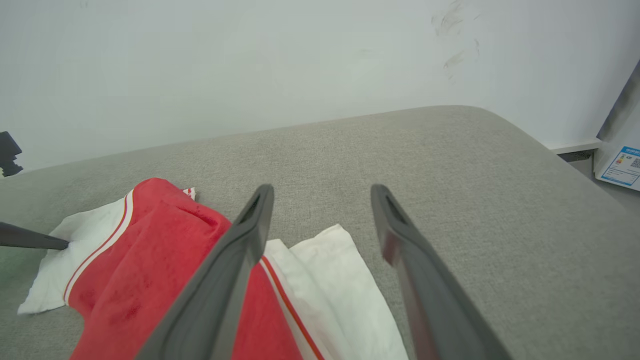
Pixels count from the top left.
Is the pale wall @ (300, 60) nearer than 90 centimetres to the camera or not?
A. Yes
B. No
A
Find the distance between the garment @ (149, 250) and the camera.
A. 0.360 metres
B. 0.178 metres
B
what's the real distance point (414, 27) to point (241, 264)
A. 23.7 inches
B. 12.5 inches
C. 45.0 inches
A
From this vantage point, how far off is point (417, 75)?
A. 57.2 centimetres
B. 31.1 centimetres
A
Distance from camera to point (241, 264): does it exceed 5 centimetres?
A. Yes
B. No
A
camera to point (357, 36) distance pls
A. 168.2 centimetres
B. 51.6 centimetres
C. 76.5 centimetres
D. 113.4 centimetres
B
